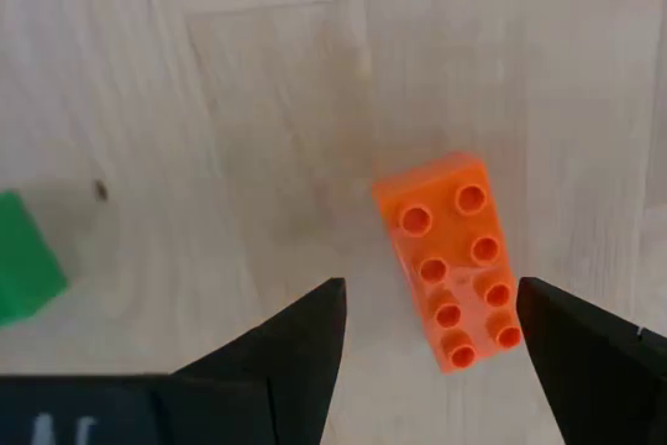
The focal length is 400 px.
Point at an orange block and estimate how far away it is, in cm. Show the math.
Position in the image: (456, 277)
Edge pixels: (423, 167), (494, 354)
Size in pixels = sqrt((494 - 423)^2 + (354 - 167)^2) = 200 px
Real size: about 6.2 cm
Distance = focal length * real size / size in pixels = 400 * 6.2 / 200 = 12.4 cm
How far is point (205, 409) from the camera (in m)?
0.042
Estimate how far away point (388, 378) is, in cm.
14.9
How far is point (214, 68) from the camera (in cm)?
10.8
